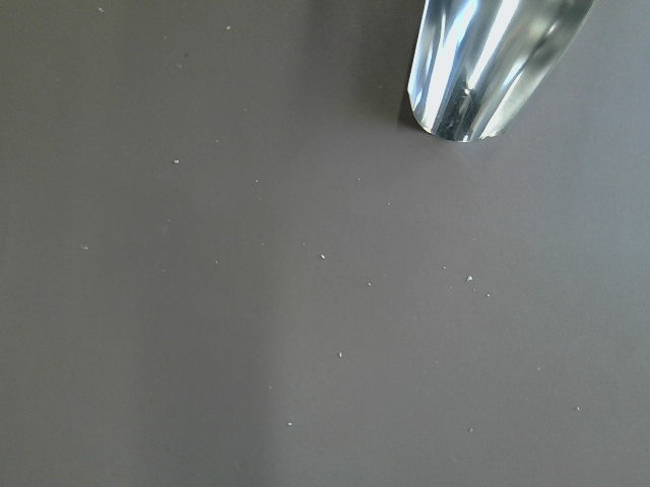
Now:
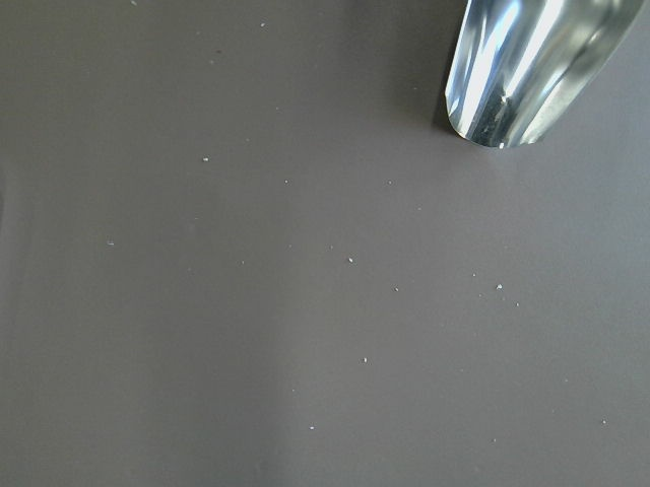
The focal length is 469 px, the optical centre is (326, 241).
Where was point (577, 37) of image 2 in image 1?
[536, 28]
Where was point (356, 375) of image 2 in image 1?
[333, 370]
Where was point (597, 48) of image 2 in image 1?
[555, 39]
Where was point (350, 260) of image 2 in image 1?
[323, 256]
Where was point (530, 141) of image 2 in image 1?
[493, 134]
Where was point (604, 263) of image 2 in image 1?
[573, 251]
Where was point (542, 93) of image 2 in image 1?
[503, 86]
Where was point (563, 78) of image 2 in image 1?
[523, 70]
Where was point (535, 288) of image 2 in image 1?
[506, 278]
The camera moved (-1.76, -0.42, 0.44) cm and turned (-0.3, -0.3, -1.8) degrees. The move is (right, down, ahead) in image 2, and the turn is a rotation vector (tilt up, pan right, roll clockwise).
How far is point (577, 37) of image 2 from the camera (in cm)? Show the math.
In image 1: (536, 28)
Lens distortion: small
Corrected for the turn = (536, 28) rotated by (0.3, 0.3, 1.8) degrees = (546, 31)
Shift in x = 546 - 577 = -31 px
Pixels from centre = 546 - 326 = 220 px
Depth = (focal length × move right - pixels from centre × move ahead) / shift = (469 × (-1.76) - 220 × 0.44) / (-31) = (-825.44 - 96.8) / (-31) = -922.24 / (-31) = 29.7 cm
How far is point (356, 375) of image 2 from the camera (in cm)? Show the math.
In image 1: (333, 370)
Lens distortion: small
Corrected for the turn = (333, 370) rotated by (0.3, 0.3, 1.8) degrees = (331, 368)
Shift in x = 331 - 356 = -25 px
Pixels from centre = 331 - 326 = 5 px
Depth = (focal length × move right - pixels from centre × move ahead) / shift = (469 × (-1.76) - 5 × 0.44) / (-25) = (-825.44 - 2.2) / (-25) = -827.64 / (-25) = 33.1 cm
